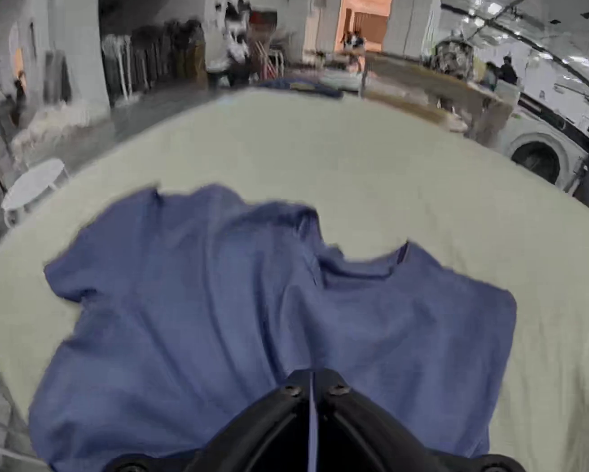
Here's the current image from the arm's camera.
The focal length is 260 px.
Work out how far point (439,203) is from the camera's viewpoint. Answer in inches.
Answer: Point (439,203) sits about 15.3 in away.
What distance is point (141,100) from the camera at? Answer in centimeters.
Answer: It's 276.2 cm away.
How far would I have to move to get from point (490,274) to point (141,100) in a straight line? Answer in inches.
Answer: roughly 153.3 in
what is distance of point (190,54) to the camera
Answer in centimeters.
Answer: The camera is 335.7 cm from point (190,54).
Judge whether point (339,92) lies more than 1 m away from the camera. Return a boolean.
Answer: false
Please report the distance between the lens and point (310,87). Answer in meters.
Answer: About 0.744 m.
